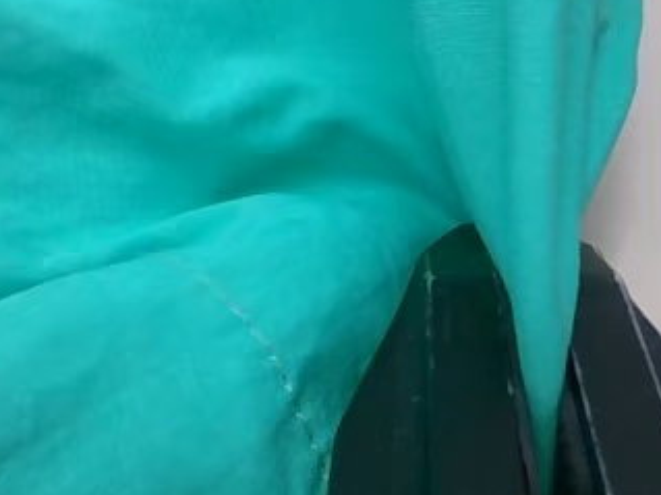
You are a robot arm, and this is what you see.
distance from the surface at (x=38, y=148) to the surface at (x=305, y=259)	1.5 in
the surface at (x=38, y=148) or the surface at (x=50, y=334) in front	The surface at (x=50, y=334)
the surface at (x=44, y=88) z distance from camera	3.9 in
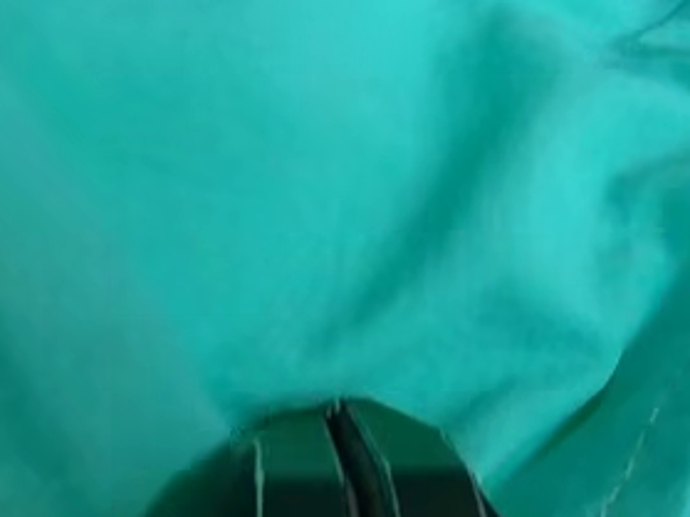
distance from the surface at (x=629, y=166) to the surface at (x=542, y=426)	1.3 in
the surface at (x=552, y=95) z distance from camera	4.4 in
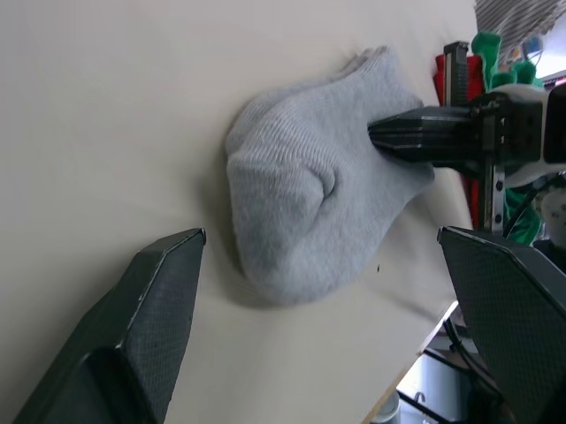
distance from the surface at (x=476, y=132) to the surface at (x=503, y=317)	5.9 in
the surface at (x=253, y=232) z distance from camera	3.6 in
